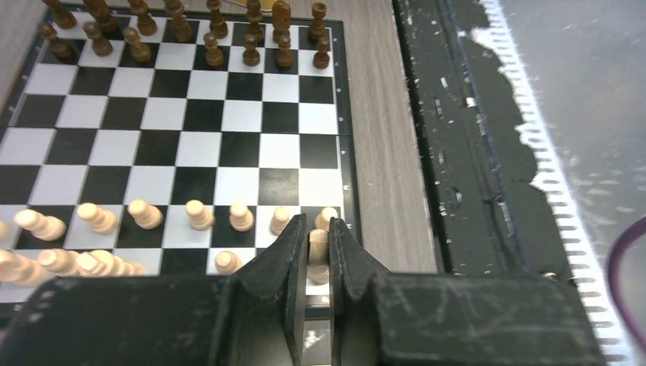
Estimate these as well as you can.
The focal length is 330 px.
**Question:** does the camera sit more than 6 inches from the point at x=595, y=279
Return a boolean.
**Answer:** true

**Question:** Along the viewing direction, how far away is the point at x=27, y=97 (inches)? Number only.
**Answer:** 10

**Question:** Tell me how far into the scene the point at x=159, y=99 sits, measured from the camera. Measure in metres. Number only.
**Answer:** 0.27

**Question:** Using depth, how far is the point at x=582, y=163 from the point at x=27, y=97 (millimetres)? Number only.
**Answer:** 490

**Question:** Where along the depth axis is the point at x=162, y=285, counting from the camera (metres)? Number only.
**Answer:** 0.03

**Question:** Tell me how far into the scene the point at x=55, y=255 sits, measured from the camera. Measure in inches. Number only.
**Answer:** 7

